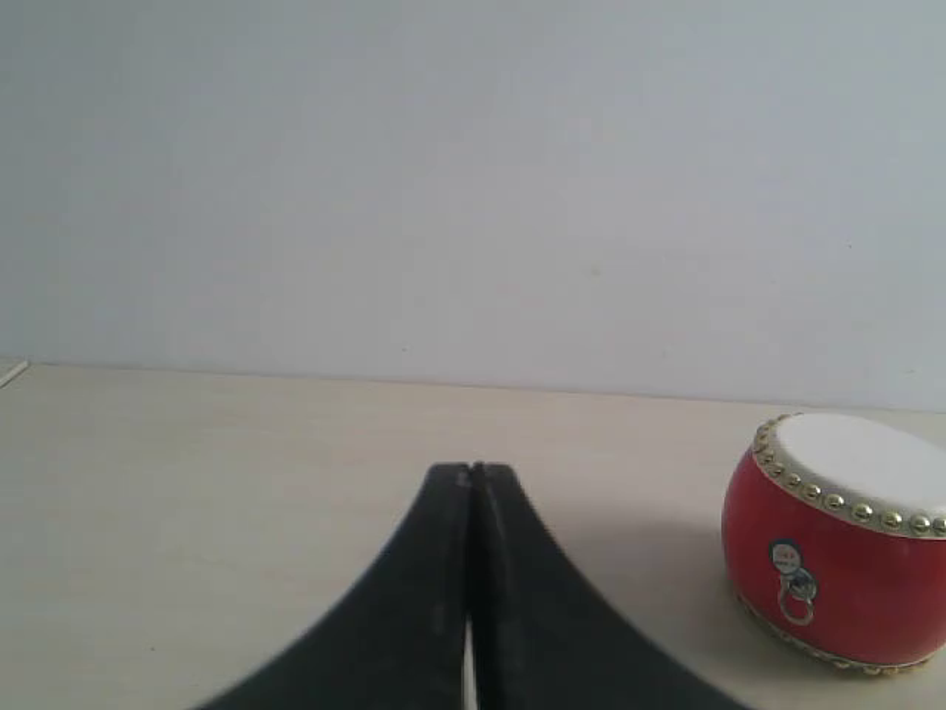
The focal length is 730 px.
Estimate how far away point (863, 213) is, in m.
0.661
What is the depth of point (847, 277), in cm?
68.5
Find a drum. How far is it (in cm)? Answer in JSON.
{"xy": [841, 540], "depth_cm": 37.6}
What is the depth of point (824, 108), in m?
0.625
